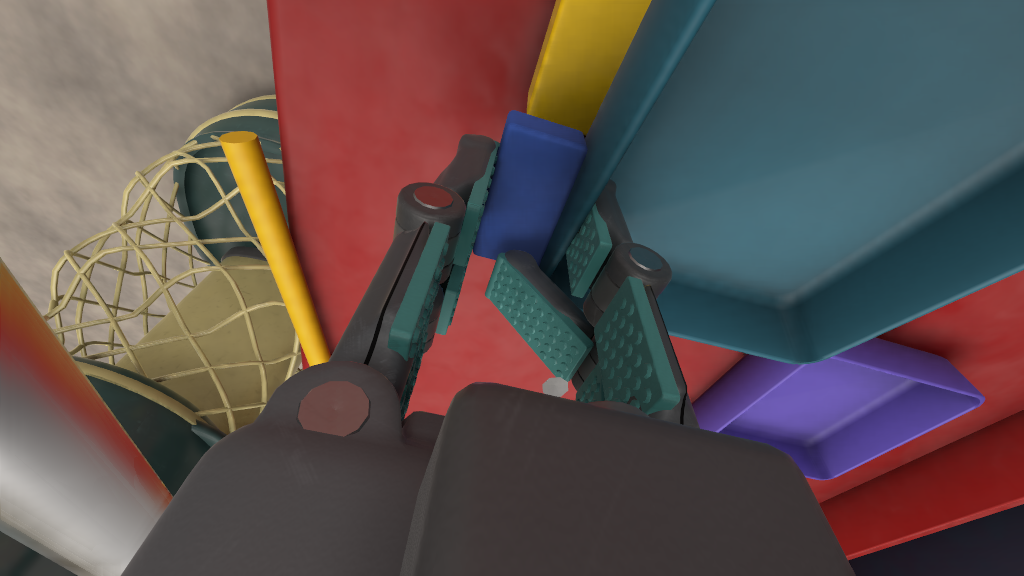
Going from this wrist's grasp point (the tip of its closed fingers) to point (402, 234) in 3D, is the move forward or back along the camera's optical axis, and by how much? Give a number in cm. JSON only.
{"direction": "back", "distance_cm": 4.8}

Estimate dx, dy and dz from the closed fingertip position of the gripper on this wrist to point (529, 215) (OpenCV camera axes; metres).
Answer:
(0.004, -0.009, -0.003)

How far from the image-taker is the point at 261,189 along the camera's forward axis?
0.652 ft

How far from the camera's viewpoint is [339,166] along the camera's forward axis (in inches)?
7.97

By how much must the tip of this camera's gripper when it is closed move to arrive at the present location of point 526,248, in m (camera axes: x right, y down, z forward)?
(0.003, 0.002, 0.006)

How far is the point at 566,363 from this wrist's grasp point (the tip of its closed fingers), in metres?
0.044

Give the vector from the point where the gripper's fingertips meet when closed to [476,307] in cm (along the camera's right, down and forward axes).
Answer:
(-2.6, 2.9, 12.8)

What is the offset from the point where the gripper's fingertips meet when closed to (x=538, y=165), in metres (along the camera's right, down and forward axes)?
(0.006, -0.022, -0.014)

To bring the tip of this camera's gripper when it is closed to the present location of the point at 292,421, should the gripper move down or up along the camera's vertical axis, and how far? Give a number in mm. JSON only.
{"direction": "down", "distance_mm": 32}

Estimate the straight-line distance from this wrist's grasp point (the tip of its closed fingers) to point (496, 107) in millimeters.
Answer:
81

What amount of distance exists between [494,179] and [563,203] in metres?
0.024

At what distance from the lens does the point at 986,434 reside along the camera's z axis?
0.323m

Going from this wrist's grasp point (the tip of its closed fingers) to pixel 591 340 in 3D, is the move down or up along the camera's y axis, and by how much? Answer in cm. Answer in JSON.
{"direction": "down", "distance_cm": 3.2}

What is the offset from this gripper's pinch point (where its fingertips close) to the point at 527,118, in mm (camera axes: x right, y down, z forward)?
(3, -37, -14)

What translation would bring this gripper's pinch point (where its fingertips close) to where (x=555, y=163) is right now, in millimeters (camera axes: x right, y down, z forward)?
(11, -23, -15)

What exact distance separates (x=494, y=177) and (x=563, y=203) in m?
0.024

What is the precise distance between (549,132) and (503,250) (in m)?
0.044

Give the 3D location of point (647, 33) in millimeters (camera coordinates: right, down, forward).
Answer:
(32, -61, 92)

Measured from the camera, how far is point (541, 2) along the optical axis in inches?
6.01

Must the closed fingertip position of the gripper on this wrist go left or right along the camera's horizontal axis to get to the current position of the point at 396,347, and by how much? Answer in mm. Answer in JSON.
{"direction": "left", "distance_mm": 21}
